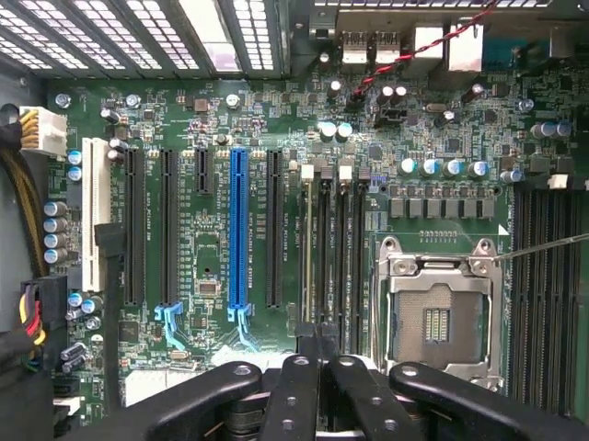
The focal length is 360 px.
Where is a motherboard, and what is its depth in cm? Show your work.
Position in the image: (277, 206)
Edges: (48, 249), (554, 239)
Size in pixels = √((554 − 48)² + (249 − 239)²) = 506 px
True size ≈ 29.3 cm
Distance from the camera = focal length × true size / size in pixels = 360 × 29.3 / 506 = 20.8 cm
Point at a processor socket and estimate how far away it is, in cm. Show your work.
Position in the image: (440, 322)
Edges: (371, 310), (500, 314)
Size in pixels = √((500 − 371)² + (314 − 310)²) = 129 px
True size ≈ 7.7 cm
Distance from the camera = focal length × true size / size in pixels = 360 × 7.7 / 129 = 21.5 cm
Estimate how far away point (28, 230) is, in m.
0.203
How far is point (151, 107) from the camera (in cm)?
21.1
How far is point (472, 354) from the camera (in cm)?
21.0
